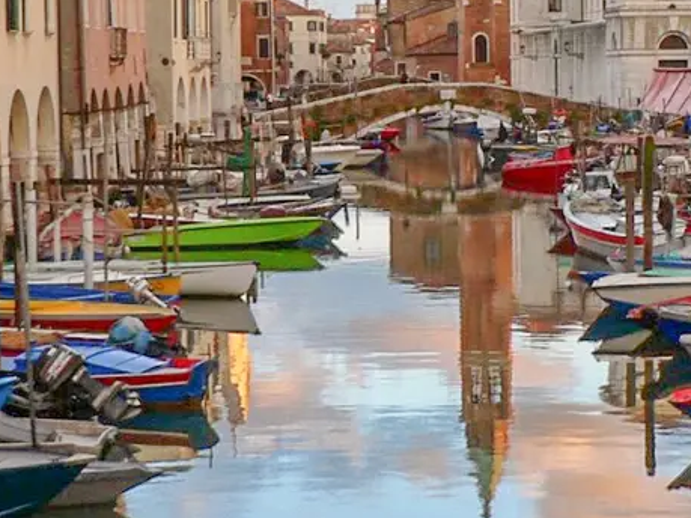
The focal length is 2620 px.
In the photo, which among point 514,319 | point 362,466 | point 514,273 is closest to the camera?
point 362,466

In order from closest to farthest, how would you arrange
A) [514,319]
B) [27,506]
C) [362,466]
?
[27,506], [362,466], [514,319]

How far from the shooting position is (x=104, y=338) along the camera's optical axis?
29515mm

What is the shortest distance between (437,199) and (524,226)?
394 inches

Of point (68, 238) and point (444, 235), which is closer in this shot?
point (68, 238)

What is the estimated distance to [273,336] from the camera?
34.7 meters

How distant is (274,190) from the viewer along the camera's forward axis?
5981 cm

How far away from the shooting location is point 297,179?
63456 mm

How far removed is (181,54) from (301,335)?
38061 mm

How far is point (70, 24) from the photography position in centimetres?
4968

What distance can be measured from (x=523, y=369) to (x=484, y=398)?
259 cm

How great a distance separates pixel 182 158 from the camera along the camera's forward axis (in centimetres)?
6176

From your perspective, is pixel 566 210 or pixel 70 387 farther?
pixel 566 210

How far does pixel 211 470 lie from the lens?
23506 millimetres

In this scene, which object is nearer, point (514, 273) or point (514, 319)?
point (514, 319)

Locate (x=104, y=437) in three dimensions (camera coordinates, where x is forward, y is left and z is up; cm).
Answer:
(2190, 200, -148)

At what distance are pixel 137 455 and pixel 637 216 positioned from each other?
24.4 meters

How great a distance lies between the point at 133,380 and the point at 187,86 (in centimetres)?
4712

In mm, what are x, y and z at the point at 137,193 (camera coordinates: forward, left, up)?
(47770, 3763, 1188)

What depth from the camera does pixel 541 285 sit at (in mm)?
41467

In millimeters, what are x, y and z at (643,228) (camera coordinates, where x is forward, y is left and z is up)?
(41773, -4765, 494)

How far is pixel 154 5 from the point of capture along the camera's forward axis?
227 ft

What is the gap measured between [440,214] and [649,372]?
29.3m
